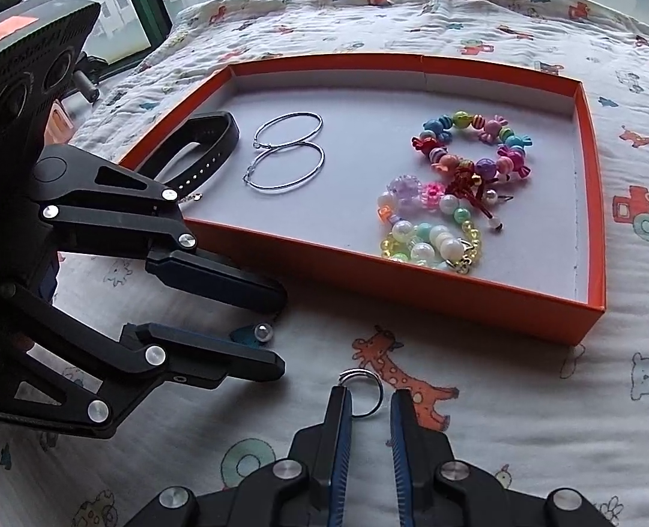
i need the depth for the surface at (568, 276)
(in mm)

138 mm.

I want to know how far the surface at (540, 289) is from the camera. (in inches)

5.5 in.

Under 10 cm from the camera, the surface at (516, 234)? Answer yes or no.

No.

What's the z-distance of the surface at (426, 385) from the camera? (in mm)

128 mm.

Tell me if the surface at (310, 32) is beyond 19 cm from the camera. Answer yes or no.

Yes.

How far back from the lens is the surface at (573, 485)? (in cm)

8.9 cm.

